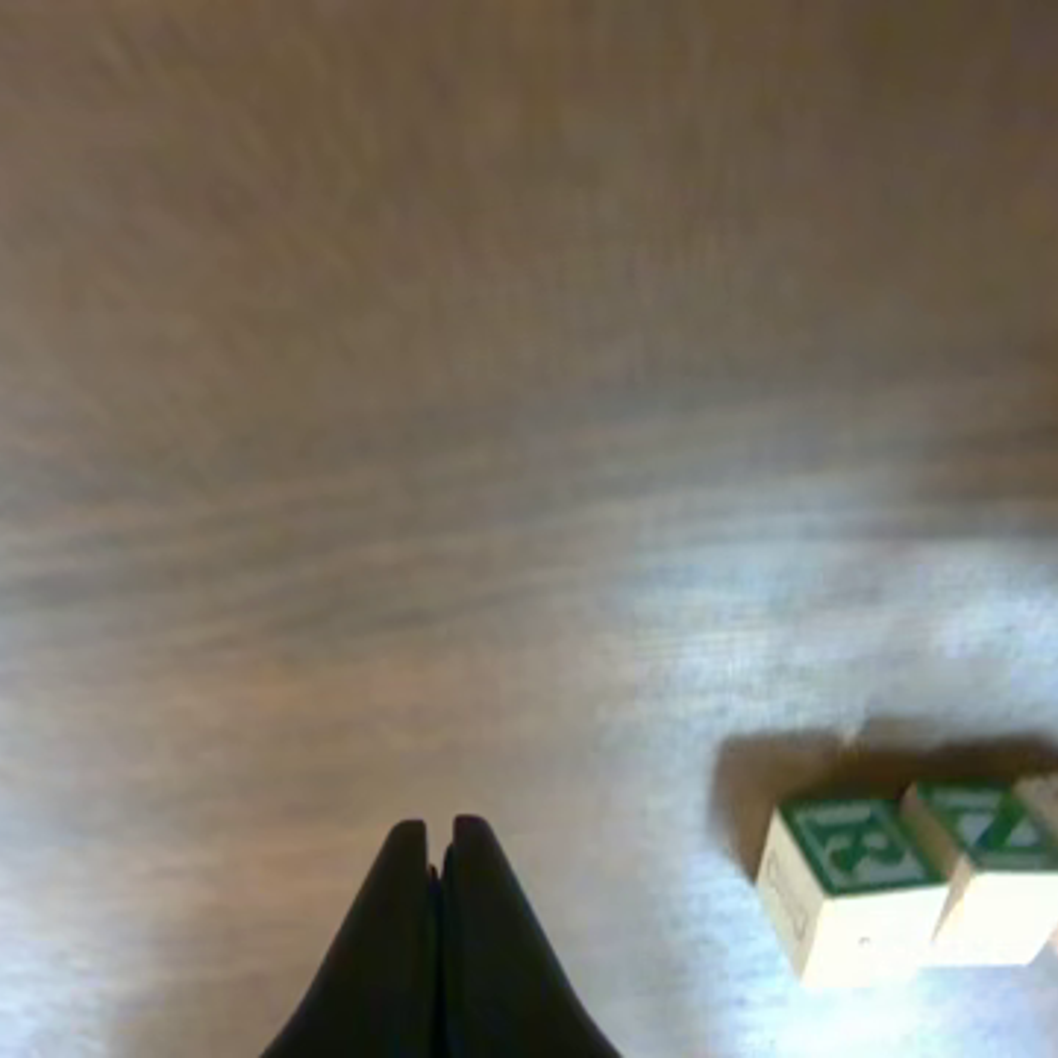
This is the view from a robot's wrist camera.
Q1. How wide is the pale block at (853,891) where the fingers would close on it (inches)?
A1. 1.7 inches.

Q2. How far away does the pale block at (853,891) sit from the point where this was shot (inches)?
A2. 8.4 inches.

